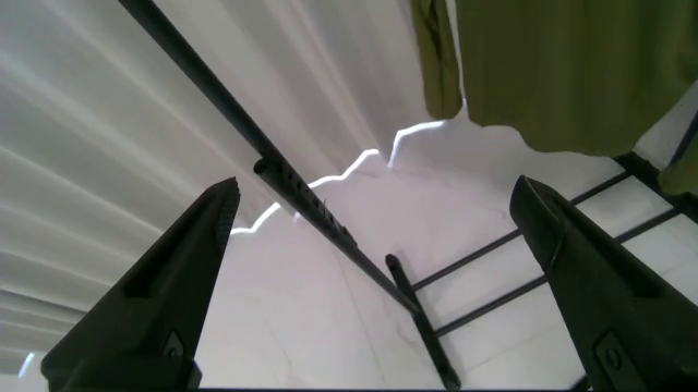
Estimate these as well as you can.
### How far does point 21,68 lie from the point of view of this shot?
29.0 inches.

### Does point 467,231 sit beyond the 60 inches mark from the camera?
No.

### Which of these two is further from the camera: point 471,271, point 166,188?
Point 166,188.

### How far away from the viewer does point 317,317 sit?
43.9 inches.

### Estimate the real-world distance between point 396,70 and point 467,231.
22.1 inches.

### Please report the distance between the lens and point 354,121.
47.9 inches.

